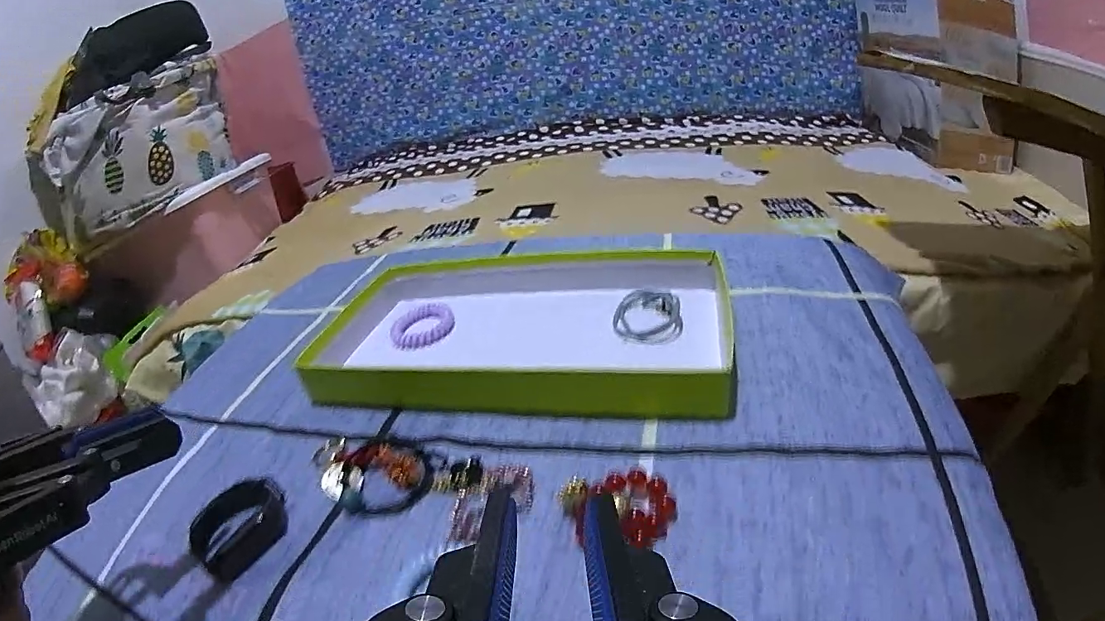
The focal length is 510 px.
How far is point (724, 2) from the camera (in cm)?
103.5
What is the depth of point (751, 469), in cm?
22.7
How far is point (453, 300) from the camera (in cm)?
42.2
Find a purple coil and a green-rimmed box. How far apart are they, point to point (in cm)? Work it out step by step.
Purple coil: at (409, 339), depth ≈ 37.0 cm
Green-rimmed box: at (533, 344), depth ≈ 34.5 cm
Gap across the image ≈ 9.3 cm
Depth gap = 37.0 - 34.5 = 2.5 cm
Total distance = √(gap across the image² + depth gap²) = √(9.3² + 2.5²) = 9.6 cm
